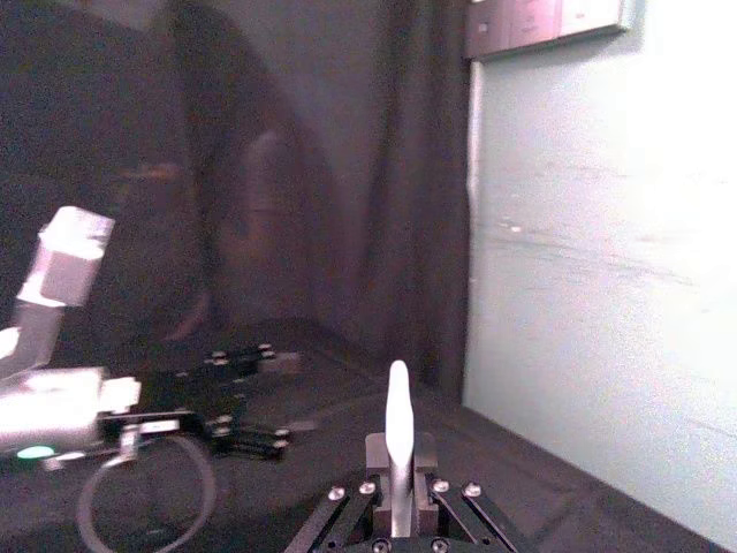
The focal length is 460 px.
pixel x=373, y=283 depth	90.0cm
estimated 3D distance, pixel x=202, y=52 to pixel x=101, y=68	14.4cm
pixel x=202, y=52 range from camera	69.6cm
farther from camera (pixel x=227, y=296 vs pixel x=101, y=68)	Pixel x=227, y=296
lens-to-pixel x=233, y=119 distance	74.2cm
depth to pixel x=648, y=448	68.9cm
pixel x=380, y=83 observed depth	80.1cm
